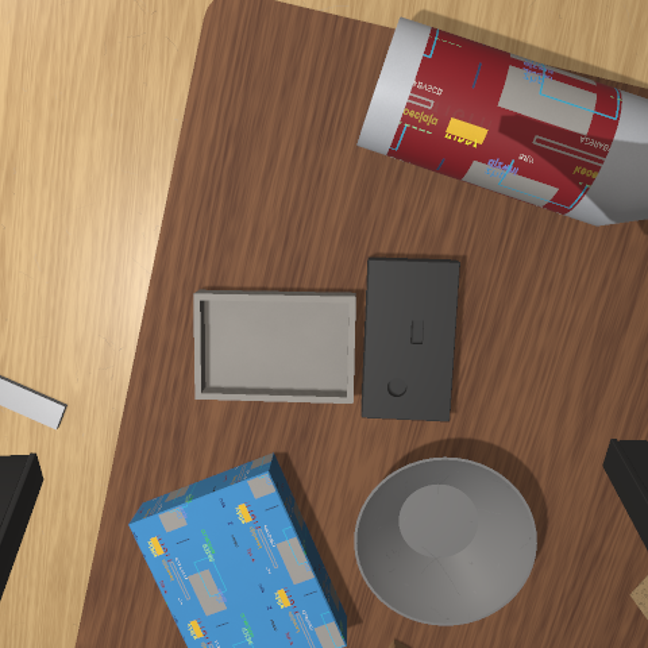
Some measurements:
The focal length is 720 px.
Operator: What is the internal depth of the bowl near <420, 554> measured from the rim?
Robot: 2.6 cm
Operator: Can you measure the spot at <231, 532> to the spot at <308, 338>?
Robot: 11.3 cm
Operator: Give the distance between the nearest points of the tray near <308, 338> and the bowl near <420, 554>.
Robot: 4.1 cm
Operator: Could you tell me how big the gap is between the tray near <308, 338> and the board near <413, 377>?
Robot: 0.5 cm
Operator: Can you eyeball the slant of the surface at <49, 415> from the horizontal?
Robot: 0°
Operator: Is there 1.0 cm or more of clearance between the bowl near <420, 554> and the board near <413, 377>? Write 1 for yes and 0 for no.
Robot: 1
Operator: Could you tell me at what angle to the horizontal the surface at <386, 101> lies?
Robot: 21°
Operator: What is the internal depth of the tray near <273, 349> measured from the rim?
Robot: 1.3 cm
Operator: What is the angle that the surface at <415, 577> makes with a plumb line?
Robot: 45°
